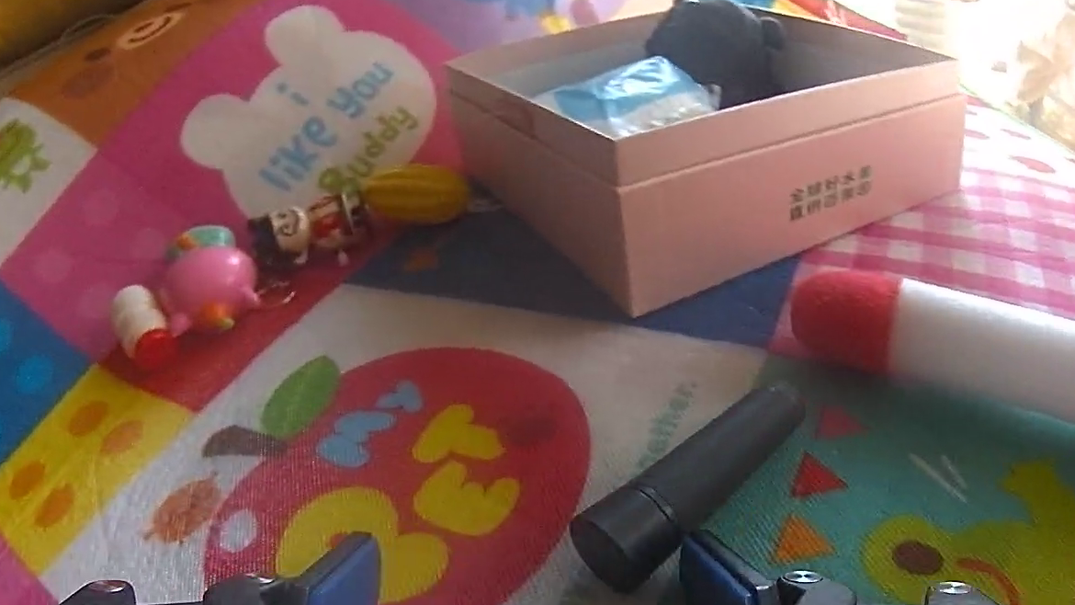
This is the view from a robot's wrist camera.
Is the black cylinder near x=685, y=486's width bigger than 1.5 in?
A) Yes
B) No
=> B)
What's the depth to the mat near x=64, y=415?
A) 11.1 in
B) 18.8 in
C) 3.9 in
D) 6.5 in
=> A)
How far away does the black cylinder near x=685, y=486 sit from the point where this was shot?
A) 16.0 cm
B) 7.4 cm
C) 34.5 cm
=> A)
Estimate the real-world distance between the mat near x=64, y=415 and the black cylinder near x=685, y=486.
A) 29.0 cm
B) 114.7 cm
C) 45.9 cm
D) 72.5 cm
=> A)
